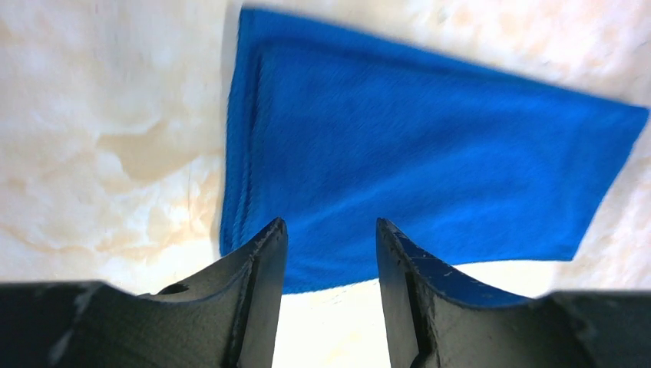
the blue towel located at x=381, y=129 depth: 8 inches
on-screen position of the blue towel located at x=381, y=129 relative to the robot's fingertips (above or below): above
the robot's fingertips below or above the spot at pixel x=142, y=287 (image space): above
